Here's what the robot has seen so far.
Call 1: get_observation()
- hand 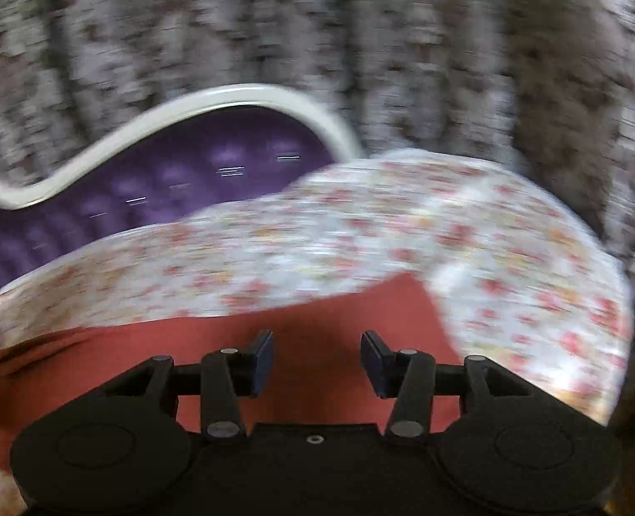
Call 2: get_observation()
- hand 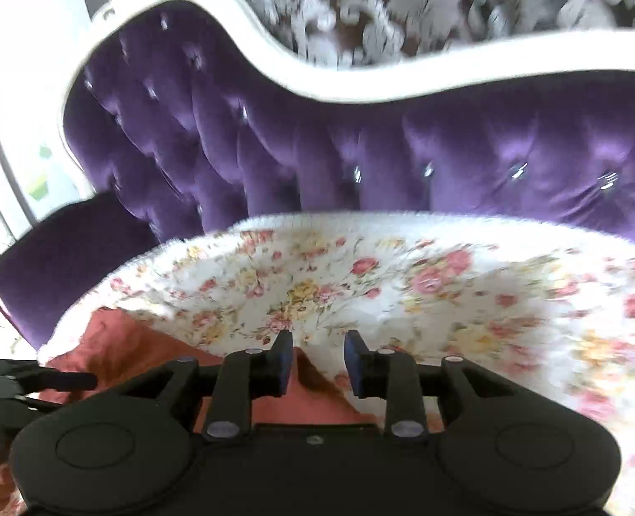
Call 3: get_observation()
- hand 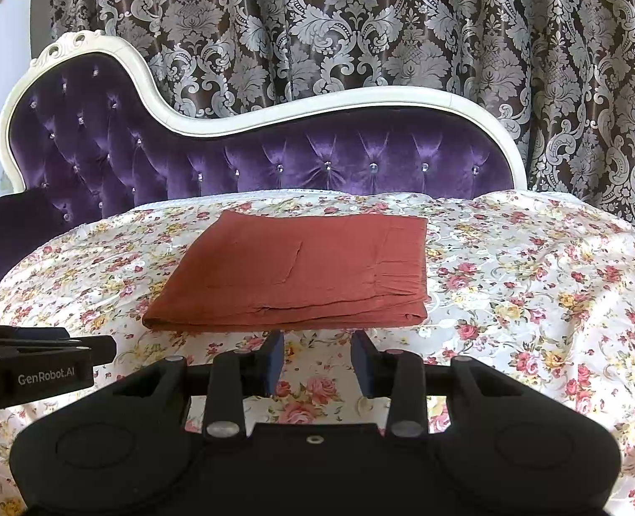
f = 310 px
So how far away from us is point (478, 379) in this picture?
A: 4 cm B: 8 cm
B
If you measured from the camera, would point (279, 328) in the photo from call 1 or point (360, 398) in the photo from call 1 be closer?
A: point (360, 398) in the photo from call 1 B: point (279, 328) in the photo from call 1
A
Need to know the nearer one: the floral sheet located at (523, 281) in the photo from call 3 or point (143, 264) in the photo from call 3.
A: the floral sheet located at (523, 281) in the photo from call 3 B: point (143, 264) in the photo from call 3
A
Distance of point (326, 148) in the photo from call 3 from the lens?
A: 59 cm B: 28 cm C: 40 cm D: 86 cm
A
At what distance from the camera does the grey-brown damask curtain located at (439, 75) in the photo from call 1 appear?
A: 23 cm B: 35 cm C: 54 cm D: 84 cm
C
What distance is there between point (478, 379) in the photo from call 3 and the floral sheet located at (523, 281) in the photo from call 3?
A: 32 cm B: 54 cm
A
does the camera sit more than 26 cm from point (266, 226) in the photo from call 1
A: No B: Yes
B
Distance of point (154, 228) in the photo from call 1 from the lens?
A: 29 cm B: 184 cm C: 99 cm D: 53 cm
D
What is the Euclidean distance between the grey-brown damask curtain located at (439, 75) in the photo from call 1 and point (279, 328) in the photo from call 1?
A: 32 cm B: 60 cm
B
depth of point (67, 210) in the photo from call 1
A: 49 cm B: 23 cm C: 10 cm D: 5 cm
A
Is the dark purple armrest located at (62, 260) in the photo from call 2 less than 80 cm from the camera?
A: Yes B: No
A
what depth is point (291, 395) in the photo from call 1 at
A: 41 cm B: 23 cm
B
